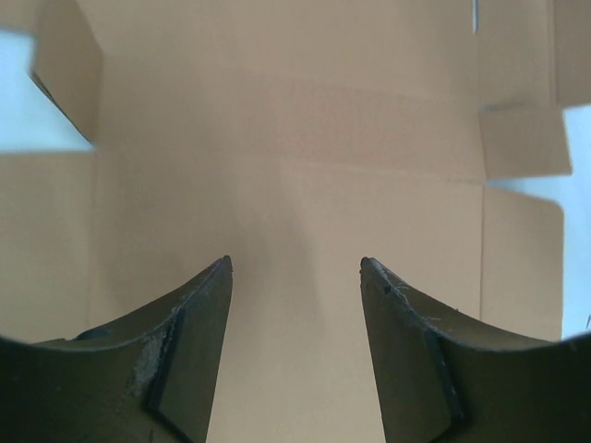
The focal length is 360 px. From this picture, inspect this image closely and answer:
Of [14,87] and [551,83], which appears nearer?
[14,87]

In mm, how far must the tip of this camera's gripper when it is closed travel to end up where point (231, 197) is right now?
87

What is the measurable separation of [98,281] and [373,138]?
0.19 meters

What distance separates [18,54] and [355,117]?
19.8 cm

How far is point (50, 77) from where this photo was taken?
155 millimetres

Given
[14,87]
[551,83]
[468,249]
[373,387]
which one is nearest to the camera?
[14,87]

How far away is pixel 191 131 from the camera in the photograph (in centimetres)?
21.6

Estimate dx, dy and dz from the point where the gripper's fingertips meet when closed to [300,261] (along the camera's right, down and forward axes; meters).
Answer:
(0.003, 0.006, 0.080)

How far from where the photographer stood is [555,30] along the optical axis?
0.990 feet

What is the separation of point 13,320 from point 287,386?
6.04 inches

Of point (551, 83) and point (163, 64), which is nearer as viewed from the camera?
point (163, 64)

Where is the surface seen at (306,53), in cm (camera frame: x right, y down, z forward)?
(0.5, -11.4, 23.9)

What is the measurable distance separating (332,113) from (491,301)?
0.18 metres

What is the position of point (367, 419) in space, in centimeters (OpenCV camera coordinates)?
(4.5, 12.7, 23.4)

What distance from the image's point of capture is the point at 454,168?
0.869ft

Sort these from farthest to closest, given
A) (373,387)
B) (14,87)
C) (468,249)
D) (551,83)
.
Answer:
(551,83), (468,249), (373,387), (14,87)

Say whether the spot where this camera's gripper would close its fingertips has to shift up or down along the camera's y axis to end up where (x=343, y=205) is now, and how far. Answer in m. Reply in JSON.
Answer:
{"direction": "up", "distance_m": 0.030}

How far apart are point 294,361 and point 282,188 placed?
108 millimetres

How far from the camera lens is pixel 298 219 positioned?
0.756ft

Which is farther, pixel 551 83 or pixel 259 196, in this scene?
pixel 551 83

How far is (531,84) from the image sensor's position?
29.1 centimetres

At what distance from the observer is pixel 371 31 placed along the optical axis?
0.834 ft

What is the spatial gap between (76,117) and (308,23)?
0.515ft

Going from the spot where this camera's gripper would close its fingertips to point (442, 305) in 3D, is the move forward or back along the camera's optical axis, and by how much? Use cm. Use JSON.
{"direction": "back", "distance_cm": 5.6}

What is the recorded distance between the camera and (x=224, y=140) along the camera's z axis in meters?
0.22

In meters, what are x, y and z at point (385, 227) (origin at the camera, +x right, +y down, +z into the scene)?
(0.059, 0.002, 0.247)

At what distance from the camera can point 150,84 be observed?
211 mm
